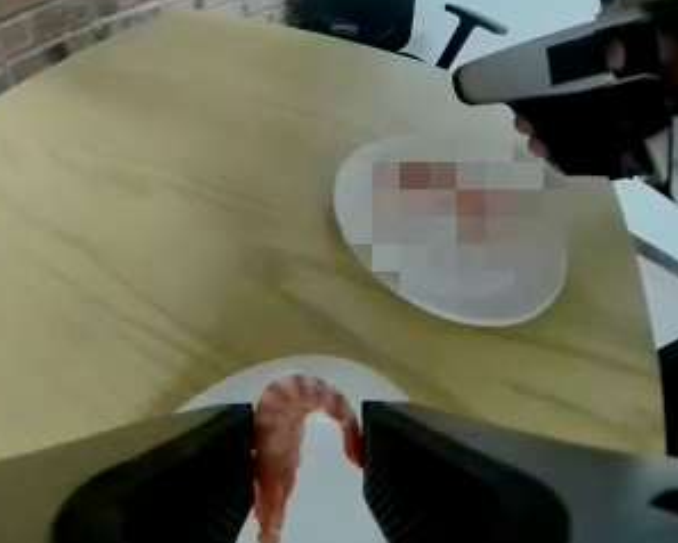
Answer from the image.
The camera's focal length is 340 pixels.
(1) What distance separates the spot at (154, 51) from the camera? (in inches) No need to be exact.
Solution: It's about 12in away.
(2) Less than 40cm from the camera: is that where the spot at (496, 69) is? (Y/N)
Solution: Y
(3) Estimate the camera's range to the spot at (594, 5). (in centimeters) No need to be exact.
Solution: Roughly 86cm from the viewpoint.
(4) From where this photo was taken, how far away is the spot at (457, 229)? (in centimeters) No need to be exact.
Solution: Depth: 21cm.
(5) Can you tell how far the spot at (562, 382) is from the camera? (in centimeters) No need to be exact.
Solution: It's 17cm away.
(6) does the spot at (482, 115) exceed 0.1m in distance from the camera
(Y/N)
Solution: Y
